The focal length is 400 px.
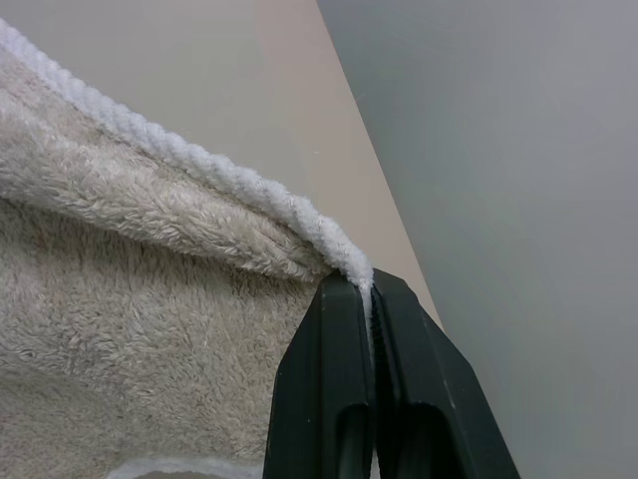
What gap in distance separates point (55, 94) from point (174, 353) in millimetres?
71

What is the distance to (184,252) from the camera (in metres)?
0.09

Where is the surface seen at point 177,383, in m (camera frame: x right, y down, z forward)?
(-0.035, 0.037, 0.101)

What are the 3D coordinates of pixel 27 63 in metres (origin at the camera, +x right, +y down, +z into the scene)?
(-0.074, -0.045, 0.101)

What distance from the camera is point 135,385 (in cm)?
10.1

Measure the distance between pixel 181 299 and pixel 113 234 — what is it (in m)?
0.02

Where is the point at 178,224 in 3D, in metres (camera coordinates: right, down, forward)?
(-0.028, -0.003, 0.082)

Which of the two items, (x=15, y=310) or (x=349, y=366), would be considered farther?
(x=15, y=310)

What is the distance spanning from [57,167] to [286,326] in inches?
2.42

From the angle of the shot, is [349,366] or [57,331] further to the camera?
[57,331]

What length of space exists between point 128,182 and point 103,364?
0.05m

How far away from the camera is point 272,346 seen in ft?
0.33

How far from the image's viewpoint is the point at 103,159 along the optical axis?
8.5 centimetres

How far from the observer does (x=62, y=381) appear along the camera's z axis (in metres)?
0.10

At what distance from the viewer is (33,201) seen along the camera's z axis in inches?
3.23

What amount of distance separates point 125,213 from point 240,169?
0.03 metres

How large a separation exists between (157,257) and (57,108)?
43 millimetres

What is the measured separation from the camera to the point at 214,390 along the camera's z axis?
10.2 centimetres

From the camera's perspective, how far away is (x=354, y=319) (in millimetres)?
71

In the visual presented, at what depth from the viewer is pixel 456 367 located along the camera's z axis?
0.217ft

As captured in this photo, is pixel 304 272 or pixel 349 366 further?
pixel 304 272
